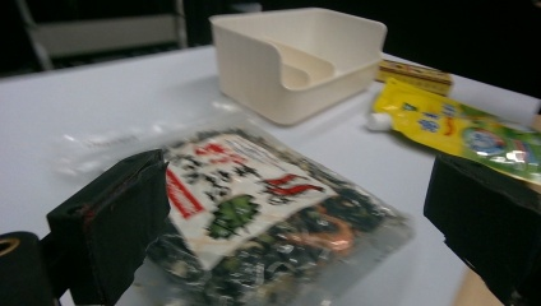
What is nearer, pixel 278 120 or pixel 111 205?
pixel 111 205

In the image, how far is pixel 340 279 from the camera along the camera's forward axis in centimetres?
13.6

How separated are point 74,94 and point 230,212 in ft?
0.96

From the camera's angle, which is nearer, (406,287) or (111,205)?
(111,205)

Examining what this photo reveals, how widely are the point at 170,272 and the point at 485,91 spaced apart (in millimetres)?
577

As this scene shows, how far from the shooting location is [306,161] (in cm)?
23.2

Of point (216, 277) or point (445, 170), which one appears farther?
point (216, 277)

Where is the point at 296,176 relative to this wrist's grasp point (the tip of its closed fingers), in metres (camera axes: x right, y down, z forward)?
(0.009, 0.009, 0.085)

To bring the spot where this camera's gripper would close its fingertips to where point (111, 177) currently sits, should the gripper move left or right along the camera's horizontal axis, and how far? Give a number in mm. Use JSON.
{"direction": "left", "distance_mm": 49}

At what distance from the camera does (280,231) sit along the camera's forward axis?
14.9 centimetres

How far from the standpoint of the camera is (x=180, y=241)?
143 millimetres

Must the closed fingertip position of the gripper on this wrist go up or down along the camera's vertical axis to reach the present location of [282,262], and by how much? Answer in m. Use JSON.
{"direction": "down", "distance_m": 0.045}

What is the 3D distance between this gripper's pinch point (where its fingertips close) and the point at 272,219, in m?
0.05

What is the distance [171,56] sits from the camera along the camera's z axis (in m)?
0.47

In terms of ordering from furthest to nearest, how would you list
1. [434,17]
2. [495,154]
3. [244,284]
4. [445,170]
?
[434,17] > [495,154] > [244,284] > [445,170]

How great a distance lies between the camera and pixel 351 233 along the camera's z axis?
156mm

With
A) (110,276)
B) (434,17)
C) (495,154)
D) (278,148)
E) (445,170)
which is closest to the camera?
(110,276)

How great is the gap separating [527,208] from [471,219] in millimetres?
15

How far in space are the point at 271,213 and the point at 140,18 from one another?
186.4 centimetres

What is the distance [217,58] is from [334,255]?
0.925ft

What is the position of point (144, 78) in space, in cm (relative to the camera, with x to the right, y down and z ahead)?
(-17.7, -10.6, 38.9)

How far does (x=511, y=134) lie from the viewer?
31.5cm

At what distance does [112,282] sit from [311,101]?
0.920ft

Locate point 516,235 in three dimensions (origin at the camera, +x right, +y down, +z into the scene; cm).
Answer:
(5.6, 1.9, 6.3)

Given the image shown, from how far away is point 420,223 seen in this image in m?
0.22

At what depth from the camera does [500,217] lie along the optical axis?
6.6 cm

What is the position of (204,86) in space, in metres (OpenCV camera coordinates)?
(-0.092, -0.095, 0.388)
